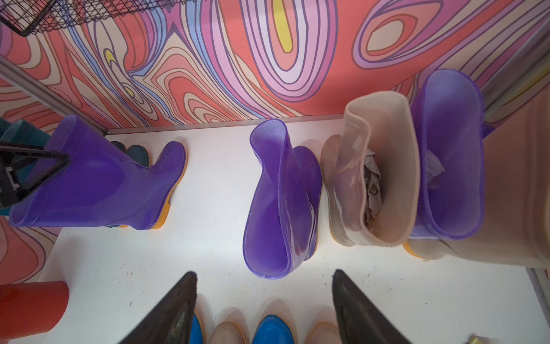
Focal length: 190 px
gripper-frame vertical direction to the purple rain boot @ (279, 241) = down
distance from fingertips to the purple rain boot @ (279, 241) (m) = 0.088
